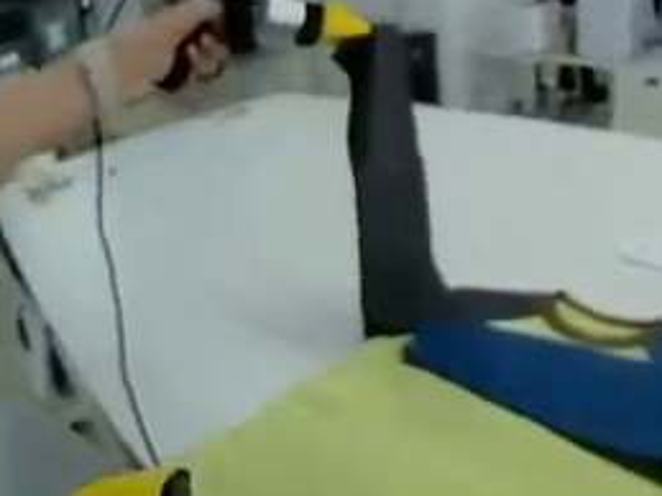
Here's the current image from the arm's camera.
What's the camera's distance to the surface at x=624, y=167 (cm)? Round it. 92 centimeters
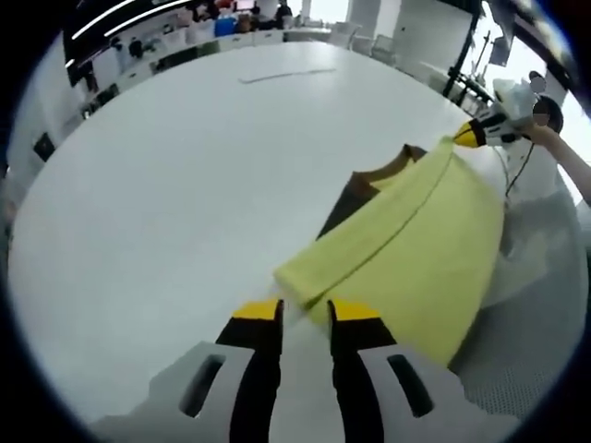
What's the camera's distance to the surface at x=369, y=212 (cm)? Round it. 18 centimeters
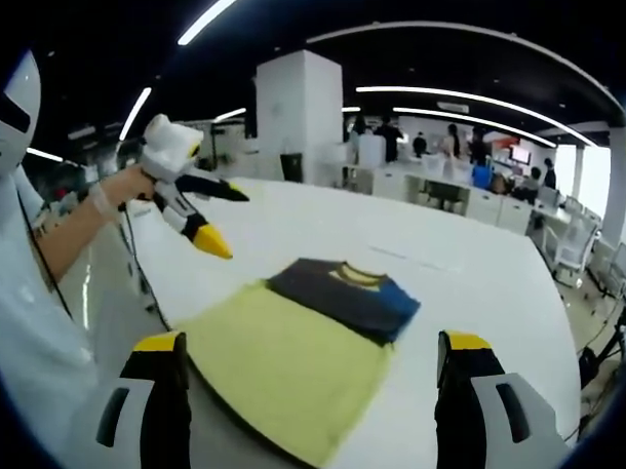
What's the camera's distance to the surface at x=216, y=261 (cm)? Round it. 61 centimeters
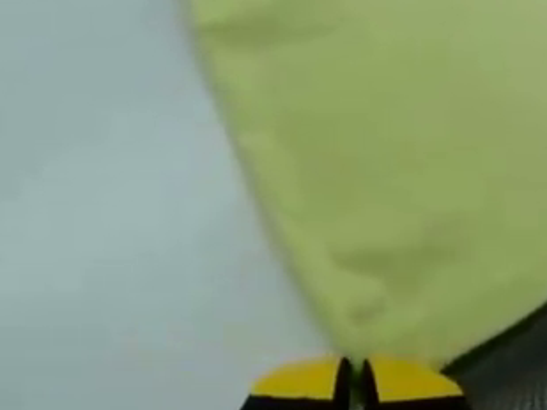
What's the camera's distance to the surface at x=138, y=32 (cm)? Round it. 16 centimeters
